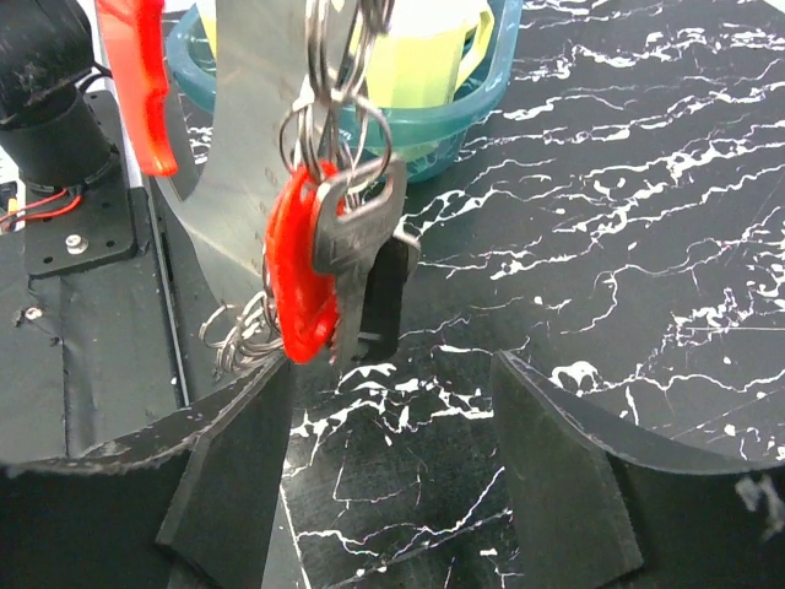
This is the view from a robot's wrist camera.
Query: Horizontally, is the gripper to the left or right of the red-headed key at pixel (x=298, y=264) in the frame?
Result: right
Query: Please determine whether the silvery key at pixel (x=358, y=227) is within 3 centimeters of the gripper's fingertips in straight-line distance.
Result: nope
